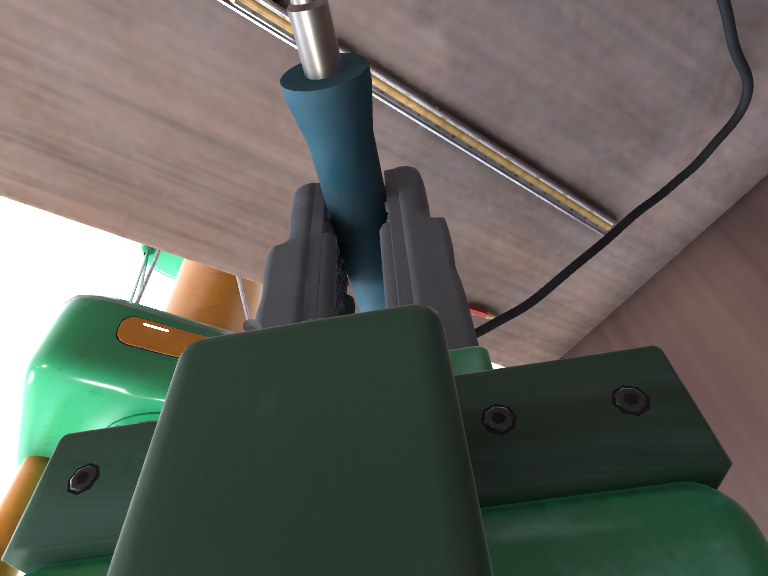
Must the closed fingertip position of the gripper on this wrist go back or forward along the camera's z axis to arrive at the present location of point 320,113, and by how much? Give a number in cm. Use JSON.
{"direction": "back", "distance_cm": 4.5}

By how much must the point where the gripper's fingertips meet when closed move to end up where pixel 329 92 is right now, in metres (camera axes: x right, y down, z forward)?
(-0.006, -0.019, -0.049)

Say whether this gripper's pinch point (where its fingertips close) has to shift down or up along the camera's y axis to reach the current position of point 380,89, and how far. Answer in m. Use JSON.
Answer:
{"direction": "up", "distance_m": 0.086}

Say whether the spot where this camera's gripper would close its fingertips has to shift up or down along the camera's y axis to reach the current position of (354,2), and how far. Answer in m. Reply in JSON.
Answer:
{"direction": "up", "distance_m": 0.118}

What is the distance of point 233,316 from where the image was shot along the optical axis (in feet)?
2.70

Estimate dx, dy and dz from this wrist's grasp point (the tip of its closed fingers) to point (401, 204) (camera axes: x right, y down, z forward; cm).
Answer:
(1.1, 0.2, -2.6)

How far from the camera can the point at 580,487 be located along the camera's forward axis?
6.0 cm

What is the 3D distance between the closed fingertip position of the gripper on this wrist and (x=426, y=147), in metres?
0.16

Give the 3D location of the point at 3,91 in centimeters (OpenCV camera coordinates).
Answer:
(-20.4, -10.5, 26.5)

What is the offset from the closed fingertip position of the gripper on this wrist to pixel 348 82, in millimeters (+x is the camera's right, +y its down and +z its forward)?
(-1, -21, -49)

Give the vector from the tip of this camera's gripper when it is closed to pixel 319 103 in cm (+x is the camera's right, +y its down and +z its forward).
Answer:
(-0.8, -1.7, -4.7)

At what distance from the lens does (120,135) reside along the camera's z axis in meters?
0.28

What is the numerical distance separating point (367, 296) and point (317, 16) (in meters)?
0.08

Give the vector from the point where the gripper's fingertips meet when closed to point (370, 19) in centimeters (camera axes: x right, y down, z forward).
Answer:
(-0.1, -11.3, 9.5)

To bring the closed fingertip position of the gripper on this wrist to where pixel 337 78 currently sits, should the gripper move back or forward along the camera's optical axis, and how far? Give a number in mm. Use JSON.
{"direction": "back", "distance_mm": 47}

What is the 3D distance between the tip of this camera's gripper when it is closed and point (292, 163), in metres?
0.16

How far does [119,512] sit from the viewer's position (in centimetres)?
6.8

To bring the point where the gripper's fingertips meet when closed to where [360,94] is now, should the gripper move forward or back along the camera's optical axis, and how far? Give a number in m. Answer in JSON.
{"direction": "back", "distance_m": 0.045}
